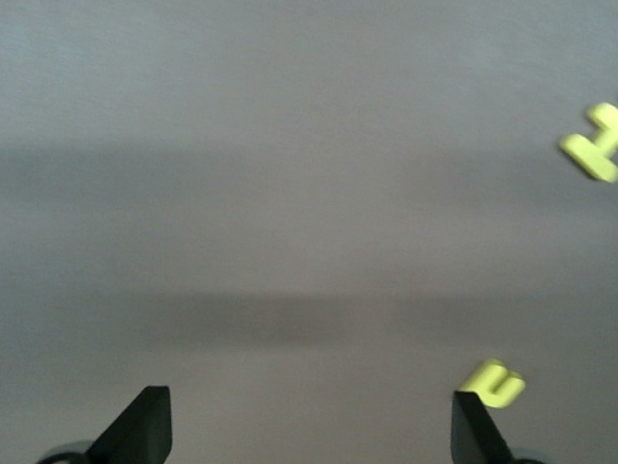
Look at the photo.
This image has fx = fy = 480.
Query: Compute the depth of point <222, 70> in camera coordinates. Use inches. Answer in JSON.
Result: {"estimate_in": 9.7}
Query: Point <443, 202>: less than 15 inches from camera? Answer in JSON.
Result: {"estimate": true}
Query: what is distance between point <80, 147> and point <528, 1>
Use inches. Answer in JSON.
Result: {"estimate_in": 9.5}
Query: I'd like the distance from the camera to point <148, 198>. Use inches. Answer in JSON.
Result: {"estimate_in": 10.4}
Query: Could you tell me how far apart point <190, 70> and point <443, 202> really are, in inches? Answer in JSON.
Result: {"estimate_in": 5.9}
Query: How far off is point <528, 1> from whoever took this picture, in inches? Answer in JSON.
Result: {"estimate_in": 9.0}
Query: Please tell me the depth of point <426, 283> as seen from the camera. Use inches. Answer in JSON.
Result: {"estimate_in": 10.5}
